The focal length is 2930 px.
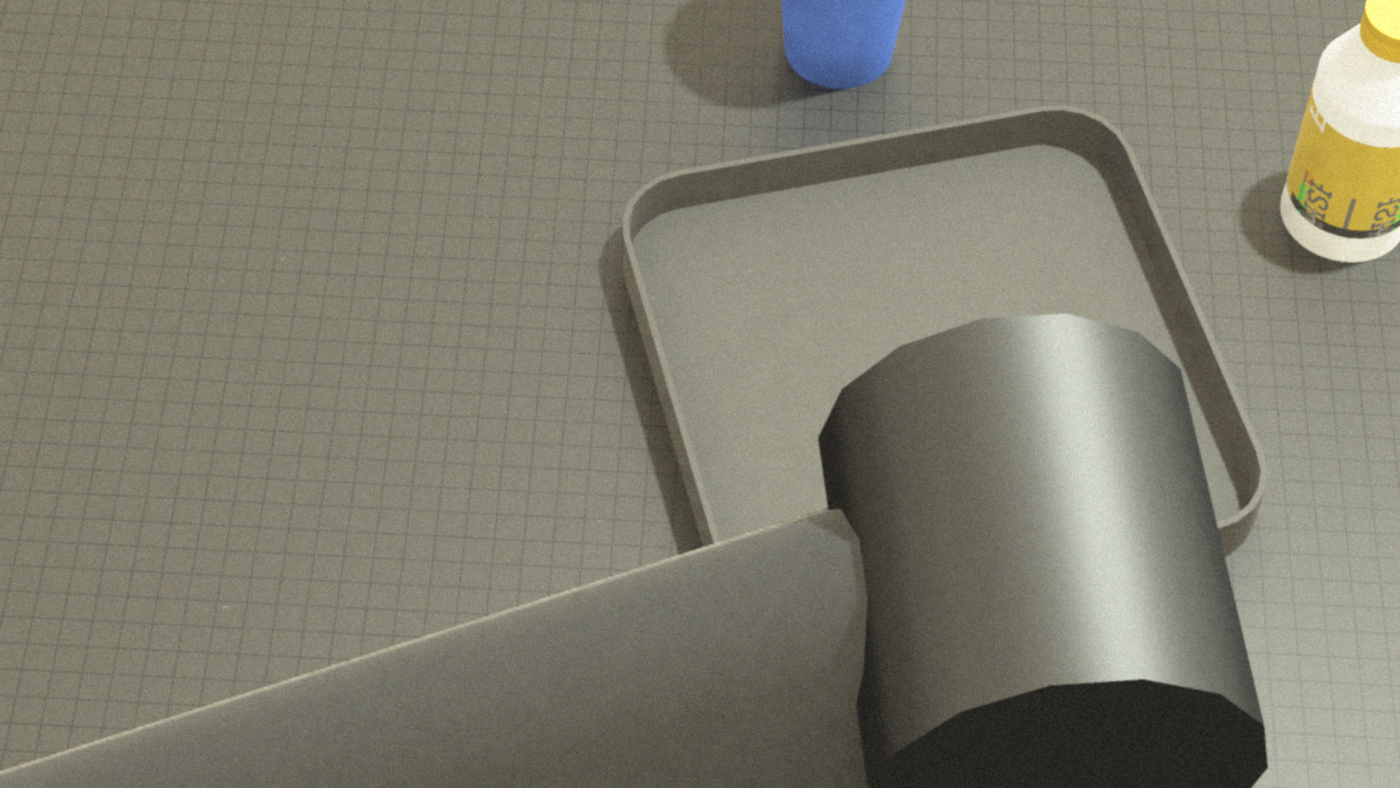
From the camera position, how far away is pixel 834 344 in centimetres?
117.5

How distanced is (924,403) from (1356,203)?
0.785 m

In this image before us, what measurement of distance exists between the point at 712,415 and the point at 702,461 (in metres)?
0.022

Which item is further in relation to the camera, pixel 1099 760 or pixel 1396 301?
pixel 1396 301

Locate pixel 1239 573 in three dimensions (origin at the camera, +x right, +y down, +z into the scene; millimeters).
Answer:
(206, 68, 1118)

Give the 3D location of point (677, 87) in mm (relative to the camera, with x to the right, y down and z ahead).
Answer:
(-10, -131, 1258)

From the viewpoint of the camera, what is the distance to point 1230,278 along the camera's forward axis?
3.945 feet

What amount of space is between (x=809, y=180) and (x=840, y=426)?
2.561 ft

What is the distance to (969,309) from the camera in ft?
3.893

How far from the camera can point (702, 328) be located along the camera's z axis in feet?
3.866

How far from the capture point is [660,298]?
1.187 metres

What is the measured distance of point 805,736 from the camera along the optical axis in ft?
1.420

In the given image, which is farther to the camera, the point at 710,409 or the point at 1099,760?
the point at 710,409

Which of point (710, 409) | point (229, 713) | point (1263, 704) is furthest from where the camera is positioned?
point (710, 409)

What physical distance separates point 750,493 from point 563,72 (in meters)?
0.233

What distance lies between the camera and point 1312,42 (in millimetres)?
1280

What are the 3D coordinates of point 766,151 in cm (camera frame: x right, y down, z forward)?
(2.8, -10.2, 123.8)

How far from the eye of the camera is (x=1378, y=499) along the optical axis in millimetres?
1140

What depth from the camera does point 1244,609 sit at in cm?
110.9

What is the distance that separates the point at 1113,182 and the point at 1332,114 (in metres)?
0.109

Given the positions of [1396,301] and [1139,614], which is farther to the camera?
[1396,301]

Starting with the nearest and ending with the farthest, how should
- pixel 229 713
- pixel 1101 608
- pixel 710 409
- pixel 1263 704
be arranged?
pixel 1101 608 < pixel 229 713 < pixel 1263 704 < pixel 710 409

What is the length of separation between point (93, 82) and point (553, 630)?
85.3cm
